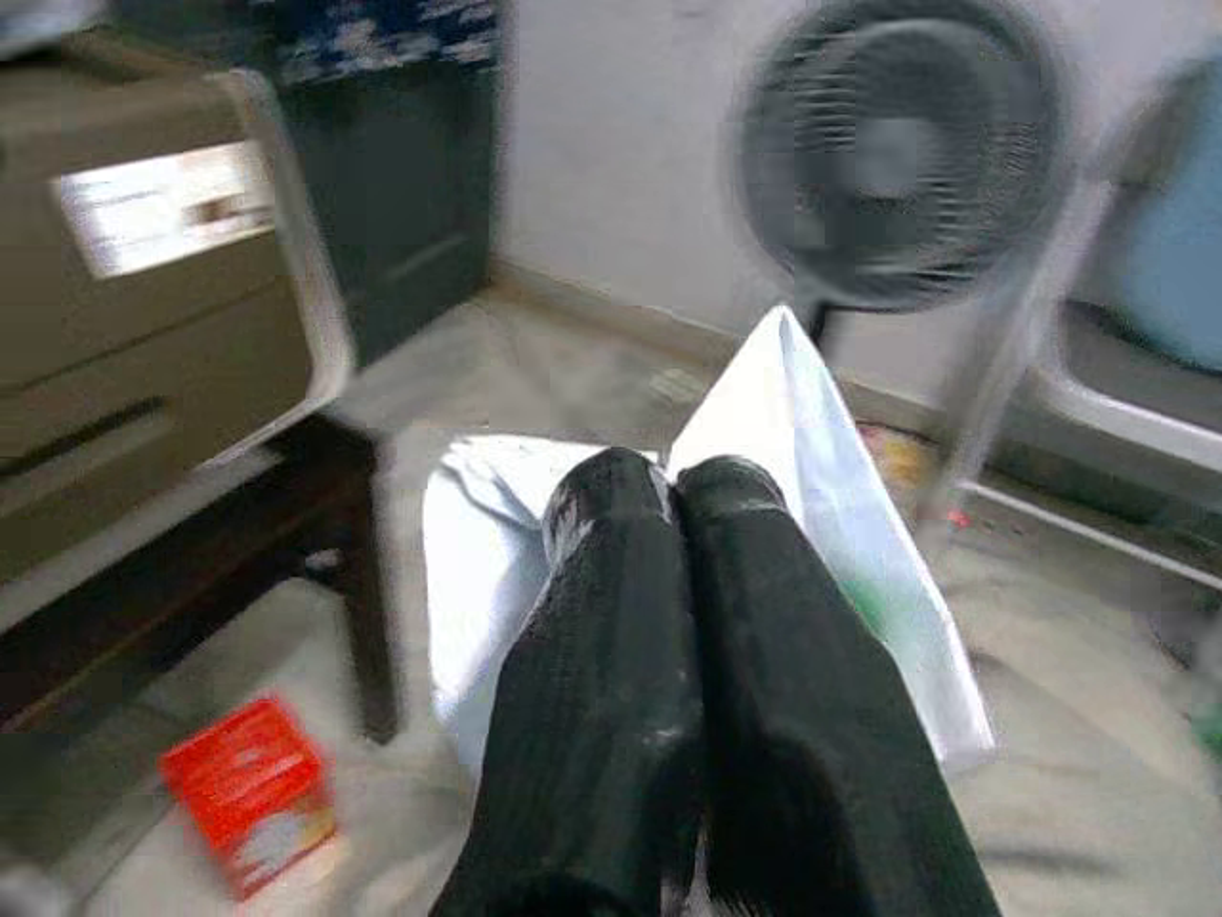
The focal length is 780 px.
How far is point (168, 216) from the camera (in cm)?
41.7
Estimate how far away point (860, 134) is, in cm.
59.6
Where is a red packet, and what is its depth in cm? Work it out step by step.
Pixel: (251, 791)
Endpoints: (214, 722), (301, 860)
Apparent span = sqrt((301 - 214)**2 + (860 - 722)**2) = 163 px
Actual span ~ 16.3 cm
Depth = focal length * actual span / apparent span = 780 * 16.3 / 163 = 78.0 cm
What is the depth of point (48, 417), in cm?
38.4
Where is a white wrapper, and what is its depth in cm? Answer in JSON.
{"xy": [821, 461], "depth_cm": 12.2}
